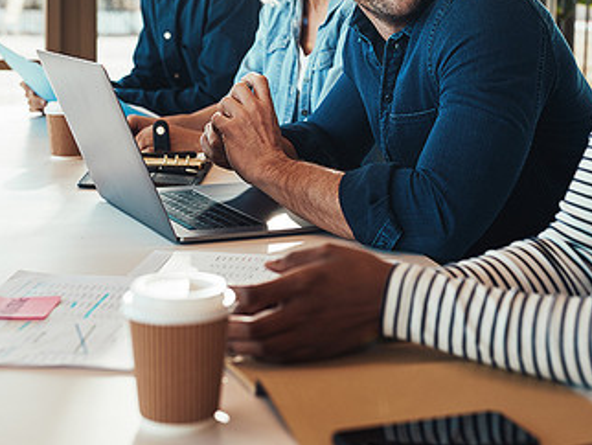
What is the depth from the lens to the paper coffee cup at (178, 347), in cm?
70.4
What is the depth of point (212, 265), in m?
1.149
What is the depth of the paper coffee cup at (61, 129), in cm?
191.0
